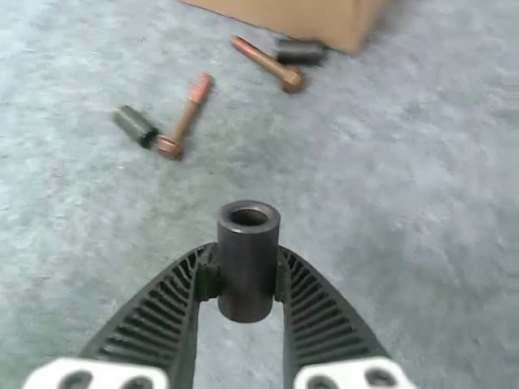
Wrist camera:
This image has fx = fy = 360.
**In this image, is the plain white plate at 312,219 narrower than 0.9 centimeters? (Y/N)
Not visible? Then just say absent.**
absent

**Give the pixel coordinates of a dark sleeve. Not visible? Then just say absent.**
247,250

